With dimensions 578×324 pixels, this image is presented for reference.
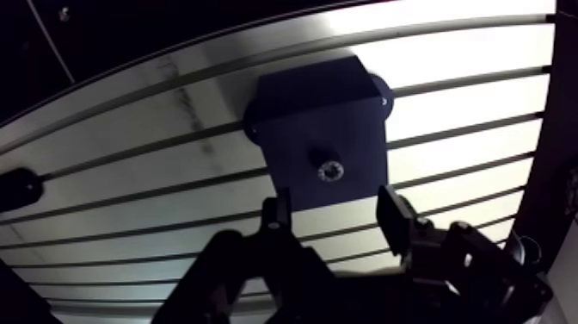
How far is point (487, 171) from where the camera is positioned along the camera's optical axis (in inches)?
11.59

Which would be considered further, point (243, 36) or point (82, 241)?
point (82, 241)

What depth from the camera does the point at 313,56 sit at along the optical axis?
0.754 feet

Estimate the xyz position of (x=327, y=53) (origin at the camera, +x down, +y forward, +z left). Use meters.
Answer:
(-0.081, 0.228, -0.037)

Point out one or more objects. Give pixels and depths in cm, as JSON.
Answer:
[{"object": "block", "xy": [318, 128], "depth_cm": 18.5}]

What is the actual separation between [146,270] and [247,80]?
0.292 metres

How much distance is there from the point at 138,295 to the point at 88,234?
0.466ft

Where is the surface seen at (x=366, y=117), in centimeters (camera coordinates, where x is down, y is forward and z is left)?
(-2.7, 18.1, -5.1)

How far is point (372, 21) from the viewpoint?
8.35 inches

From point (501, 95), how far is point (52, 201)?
0.484 metres

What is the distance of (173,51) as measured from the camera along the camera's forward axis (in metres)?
0.226

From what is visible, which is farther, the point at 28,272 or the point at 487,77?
the point at 28,272

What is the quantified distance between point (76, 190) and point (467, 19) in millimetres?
407

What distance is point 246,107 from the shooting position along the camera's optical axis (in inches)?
10.03

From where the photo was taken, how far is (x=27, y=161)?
0.287 meters

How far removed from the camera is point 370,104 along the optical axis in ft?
0.579

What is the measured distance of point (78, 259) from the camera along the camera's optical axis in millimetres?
389

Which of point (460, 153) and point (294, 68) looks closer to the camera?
point (294, 68)
